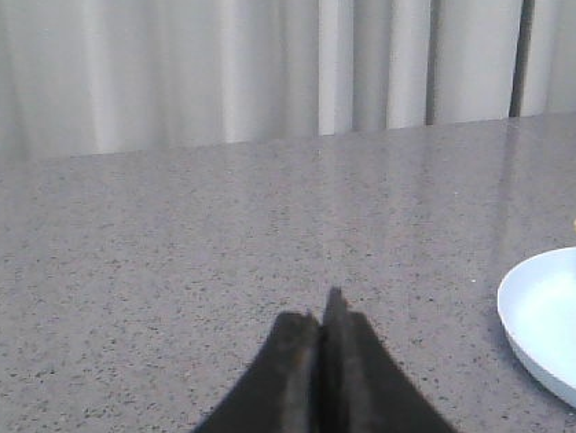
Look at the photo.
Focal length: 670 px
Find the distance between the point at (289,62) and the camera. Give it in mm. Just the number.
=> 753
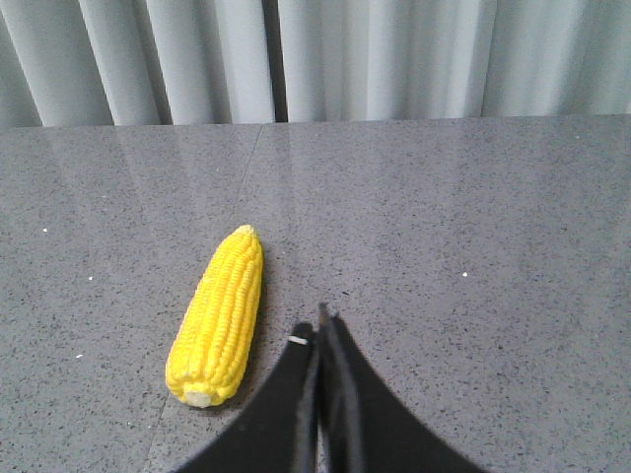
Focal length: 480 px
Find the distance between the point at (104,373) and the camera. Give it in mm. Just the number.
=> 355
